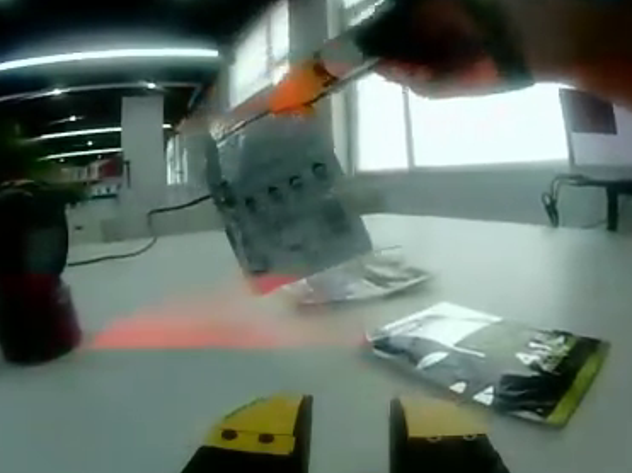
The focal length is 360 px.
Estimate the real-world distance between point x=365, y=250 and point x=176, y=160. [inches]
Estimated: 211.7 in.
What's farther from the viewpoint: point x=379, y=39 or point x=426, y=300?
Point x=426, y=300 is farther.
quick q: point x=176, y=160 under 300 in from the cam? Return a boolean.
True
